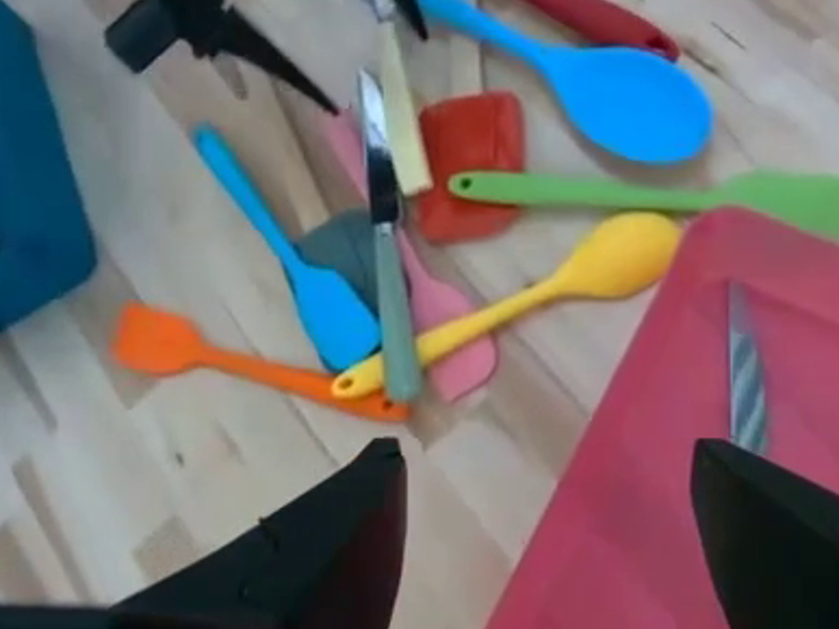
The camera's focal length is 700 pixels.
Does the red handle at x=601, y=20 sit on the left-hand side of the gripper in this picture? Answer yes or no.
No.
What's the straight-line gap from fingertip to the blue spoon at x=341, y=328? Tell me briefly.
295 mm in a straight line.
What is the remaining forward travel for the fingers to reach the red handle at x=601, y=20? Tell me briefly.
Roughly 336 mm.
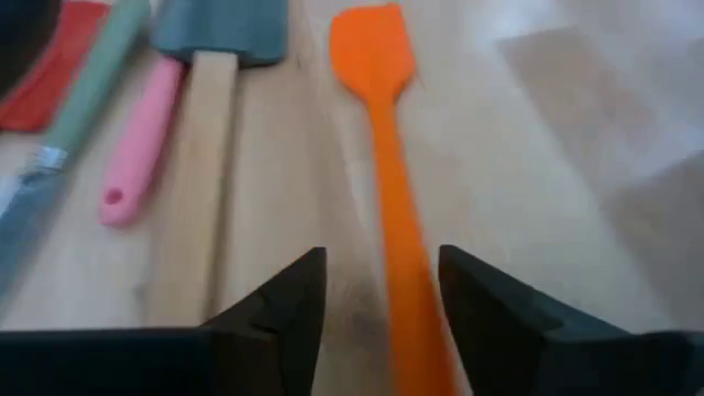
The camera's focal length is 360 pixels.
Does the pink handle at x=128, y=177 sit on the left-hand side of the gripper in this picture? Answer yes or no.
Yes.
What's the straight-line gap from fingertip to the orange utensil handle at x=424, y=372? Tell me briefly.
32 mm in a straight line.
What is the remaining forward travel for the fingers to reach the green handle at x=67, y=135? Tell me briefly.
Roughly 52 mm.
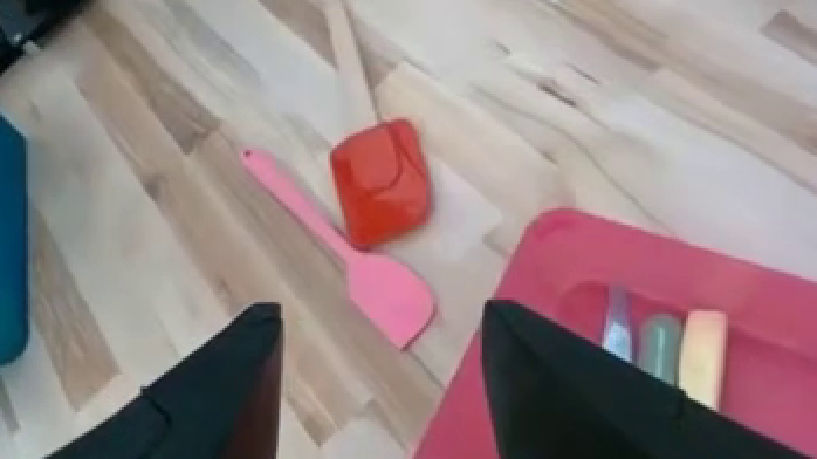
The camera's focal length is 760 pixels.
Does the pink utensil at x=389, y=291 sit on the left-hand side of the gripper in this picture? Answer yes or no.
No.
What's the straight-line gap from fingertip to the orange spatula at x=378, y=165? Tell me briefly.
401 mm in a straight line.
What is the remaining forward travel for the fingers to reach the pink utensil at x=389, y=291? Tell me briefly.
Roughly 322 mm.
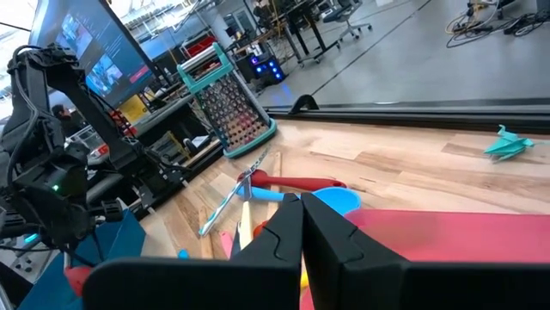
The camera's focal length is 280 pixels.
Does the blue spoon sit on the left-hand side of the gripper in this picture? Answer yes or no.
No.
What's the straight-line gap from fingertip to the thin metal utensil at x=204, y=229? Tell me briefly.
408 mm in a straight line.
What is the remaining forward travel for the fingers to reach the red handle? Tell me briefly.
Roughly 289 mm.
